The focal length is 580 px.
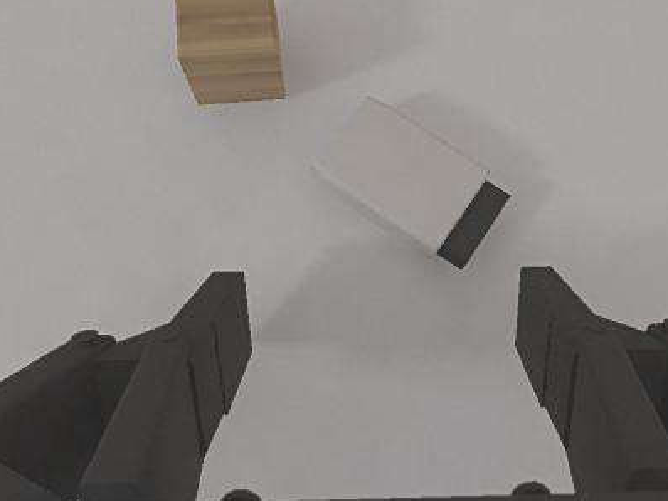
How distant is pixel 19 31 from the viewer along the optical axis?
186mm

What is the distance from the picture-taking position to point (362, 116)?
164 millimetres

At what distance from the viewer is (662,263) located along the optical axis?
0.164m

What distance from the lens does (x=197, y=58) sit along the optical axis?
15.6 centimetres

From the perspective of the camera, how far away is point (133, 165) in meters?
0.173

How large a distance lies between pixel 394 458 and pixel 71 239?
0.105m

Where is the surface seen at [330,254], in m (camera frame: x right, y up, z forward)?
(-0.001, -0.001, 0.166)

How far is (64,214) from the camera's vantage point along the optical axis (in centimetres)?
16.9

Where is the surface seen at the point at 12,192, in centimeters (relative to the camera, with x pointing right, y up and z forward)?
(-8.8, 1.6, 17.1)

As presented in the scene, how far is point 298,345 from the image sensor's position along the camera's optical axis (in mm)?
159

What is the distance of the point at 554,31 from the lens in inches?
7.37
